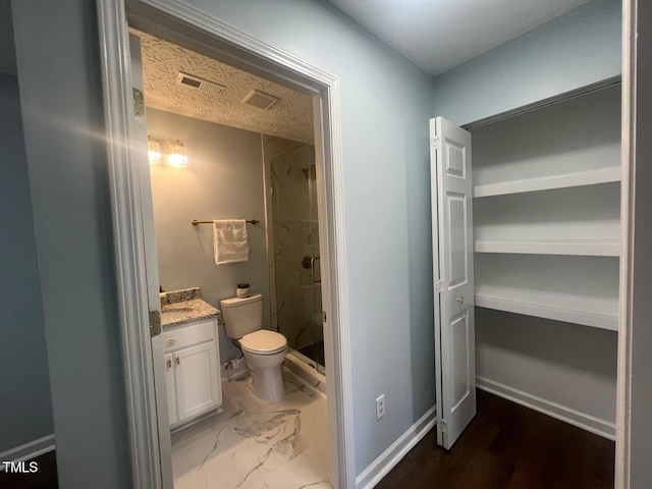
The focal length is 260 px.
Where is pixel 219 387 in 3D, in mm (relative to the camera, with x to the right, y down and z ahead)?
(-814, 1094, 1970)

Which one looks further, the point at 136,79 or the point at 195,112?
the point at 195,112

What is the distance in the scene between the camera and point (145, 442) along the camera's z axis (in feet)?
2.55

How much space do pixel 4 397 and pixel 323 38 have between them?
169 cm

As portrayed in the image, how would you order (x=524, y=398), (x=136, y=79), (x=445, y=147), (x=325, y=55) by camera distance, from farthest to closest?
1. (x=524, y=398)
2. (x=445, y=147)
3. (x=325, y=55)
4. (x=136, y=79)

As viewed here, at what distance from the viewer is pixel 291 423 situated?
1887 mm

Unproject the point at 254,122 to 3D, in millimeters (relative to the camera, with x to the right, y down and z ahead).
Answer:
(-660, -1119, 2369)

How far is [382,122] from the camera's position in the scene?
145 centimetres

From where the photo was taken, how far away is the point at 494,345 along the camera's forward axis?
2.15 meters

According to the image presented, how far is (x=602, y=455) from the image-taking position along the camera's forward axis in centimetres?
151

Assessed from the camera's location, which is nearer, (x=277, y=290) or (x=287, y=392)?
(x=287, y=392)

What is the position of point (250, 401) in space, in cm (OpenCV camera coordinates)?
(-63, 131, 215)

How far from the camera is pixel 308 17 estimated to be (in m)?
1.13

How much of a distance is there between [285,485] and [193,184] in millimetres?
2285

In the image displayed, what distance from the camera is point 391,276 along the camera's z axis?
1.54 m

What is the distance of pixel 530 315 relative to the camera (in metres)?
1.78

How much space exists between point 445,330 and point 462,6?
170cm

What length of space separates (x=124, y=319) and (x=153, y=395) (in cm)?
26

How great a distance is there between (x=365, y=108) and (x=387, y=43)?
452 millimetres

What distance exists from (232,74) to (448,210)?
154cm

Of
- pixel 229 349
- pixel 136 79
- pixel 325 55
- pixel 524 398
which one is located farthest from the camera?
pixel 229 349

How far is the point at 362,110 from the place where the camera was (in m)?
1.34

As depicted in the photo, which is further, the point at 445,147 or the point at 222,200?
the point at 222,200
